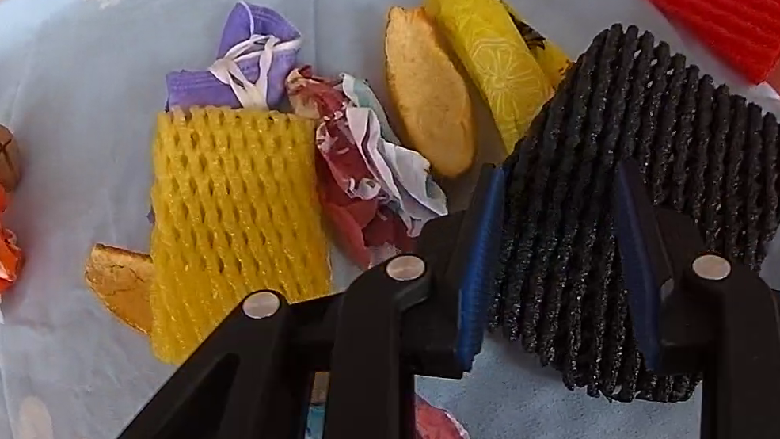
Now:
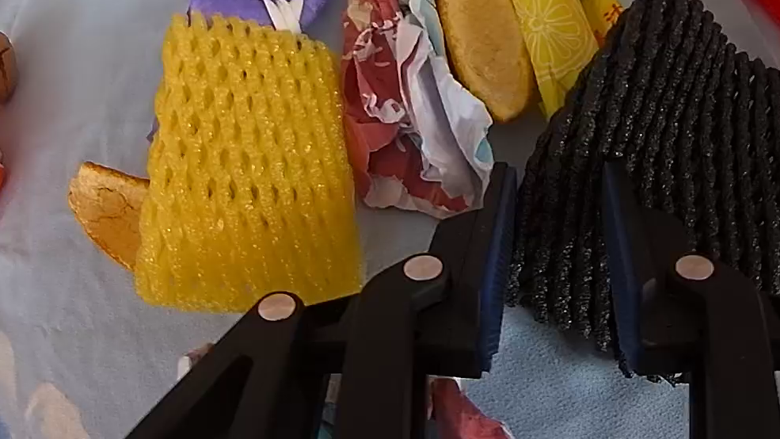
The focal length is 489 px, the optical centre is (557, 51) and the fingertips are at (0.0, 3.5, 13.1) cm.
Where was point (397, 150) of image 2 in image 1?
[380, 221]
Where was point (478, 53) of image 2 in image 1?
[429, 115]
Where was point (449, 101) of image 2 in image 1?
[402, 168]
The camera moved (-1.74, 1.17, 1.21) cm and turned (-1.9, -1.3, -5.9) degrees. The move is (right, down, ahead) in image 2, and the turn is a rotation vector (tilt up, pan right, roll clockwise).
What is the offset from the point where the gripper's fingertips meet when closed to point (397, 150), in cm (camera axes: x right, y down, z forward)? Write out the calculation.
Same point in image 1: (380, 221)
Lens distortion: too large to triangulate
Estimated depth ~ 12.2 cm
Right of the camera ~ -4.2 cm
Down from the camera ~ 2.6 cm
Offset = (right, down, depth) - fingertips = (-4.2, 2.6, 12.2) - (0.0, 3.5, 13.1) = (-4.2, -0.9, -0.9) cm
Between the fingers? maybe
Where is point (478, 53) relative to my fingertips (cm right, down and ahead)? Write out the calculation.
Same point in image 1: (429, 115)
Lens distortion: too large to triangulate
Estimated depth ~ 14.4 cm
Right of the camera = (x - centre x) * depth / focal length = (478 - 557) * 14.4 / 489 = -2.3 cm
Down from the camera = (y - centre y) * depth / focal length = (53 - 51) * 14.4 / 489 = 0.1 cm
Offset = (right, down, depth) - fingertips = (-2.3, 0.1, 14.4) - (0.0, 3.5, 13.1) = (-2.3, -3.4, 1.3) cm
Between the fingers? no
